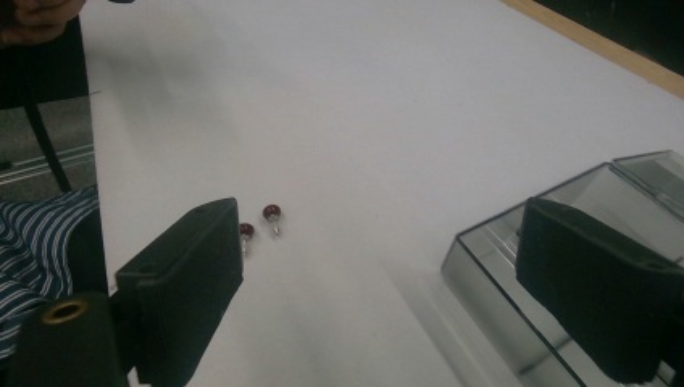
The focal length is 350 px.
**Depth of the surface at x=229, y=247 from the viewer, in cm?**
Looks like 8.7 centimeters.

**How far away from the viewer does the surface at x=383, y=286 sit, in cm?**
Around 20.1 centimeters.

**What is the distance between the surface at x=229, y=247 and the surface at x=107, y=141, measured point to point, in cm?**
Around 23.9 centimeters, point to point.

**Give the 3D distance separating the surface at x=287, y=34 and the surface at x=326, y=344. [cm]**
33.5 centimeters

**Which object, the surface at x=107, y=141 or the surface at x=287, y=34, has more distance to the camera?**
the surface at x=287, y=34

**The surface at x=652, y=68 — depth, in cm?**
Roughly 37.7 centimeters.

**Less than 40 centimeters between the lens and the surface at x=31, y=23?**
Yes

